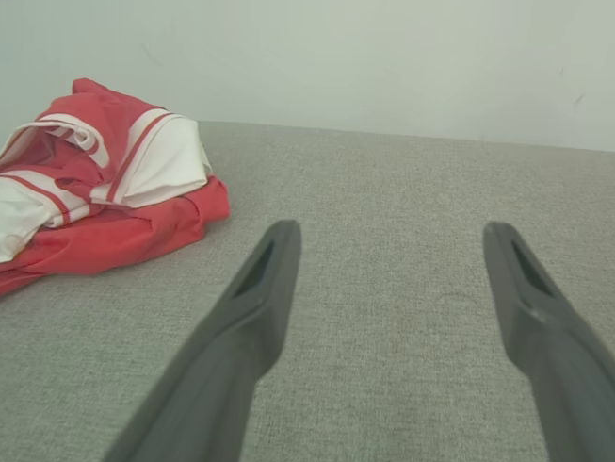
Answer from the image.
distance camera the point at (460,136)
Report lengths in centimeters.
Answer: About 61.9 centimeters from the camera.
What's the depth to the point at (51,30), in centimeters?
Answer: The camera is 64.5 centimeters from the point at (51,30).
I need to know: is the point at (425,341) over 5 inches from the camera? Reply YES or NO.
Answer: YES
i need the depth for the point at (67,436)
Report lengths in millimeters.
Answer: Roughly 207 millimeters from the viewpoint.
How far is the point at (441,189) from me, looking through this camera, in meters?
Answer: Roughly 0.344 meters from the viewpoint.
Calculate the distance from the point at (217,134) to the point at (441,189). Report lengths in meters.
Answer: Roughly 0.230 meters in a straight line.
